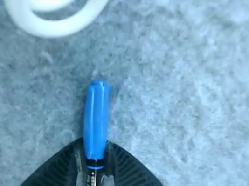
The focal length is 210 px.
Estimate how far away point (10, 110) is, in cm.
11.5
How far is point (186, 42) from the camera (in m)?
0.112
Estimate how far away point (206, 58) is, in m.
0.114
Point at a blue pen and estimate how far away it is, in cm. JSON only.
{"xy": [95, 112], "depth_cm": 10.3}
